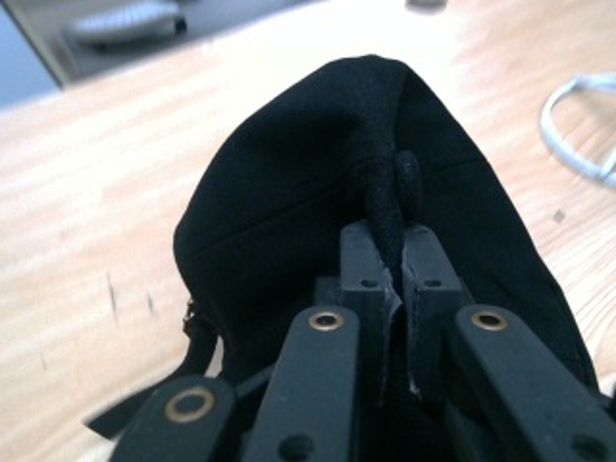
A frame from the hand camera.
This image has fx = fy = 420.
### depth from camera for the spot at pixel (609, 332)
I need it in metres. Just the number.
0.209

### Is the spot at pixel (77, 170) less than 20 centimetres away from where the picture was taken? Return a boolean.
false

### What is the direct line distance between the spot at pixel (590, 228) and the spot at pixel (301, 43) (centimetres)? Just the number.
33.0

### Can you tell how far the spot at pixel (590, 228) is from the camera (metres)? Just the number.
0.251

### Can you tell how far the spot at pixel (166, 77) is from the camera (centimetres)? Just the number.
43.0

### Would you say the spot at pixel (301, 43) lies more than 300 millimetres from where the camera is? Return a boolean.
true

